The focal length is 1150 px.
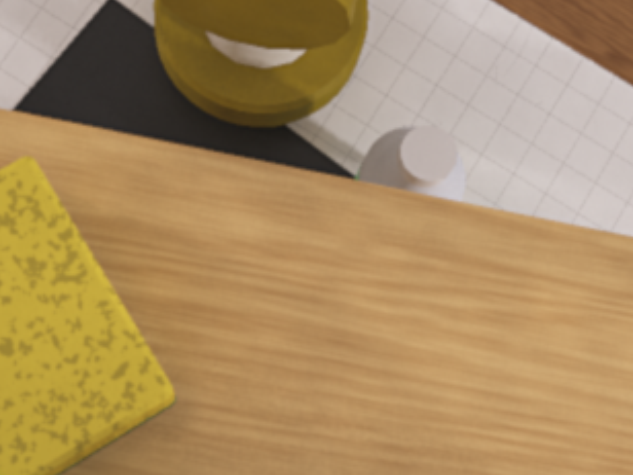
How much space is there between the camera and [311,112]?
743mm

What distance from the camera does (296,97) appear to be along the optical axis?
719mm

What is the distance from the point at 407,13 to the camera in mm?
778

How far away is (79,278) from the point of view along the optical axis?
0.34m

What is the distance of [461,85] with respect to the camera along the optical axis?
0.77 meters

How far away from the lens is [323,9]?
58.2 centimetres

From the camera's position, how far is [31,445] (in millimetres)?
333

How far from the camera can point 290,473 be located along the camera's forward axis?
37.1 centimetres
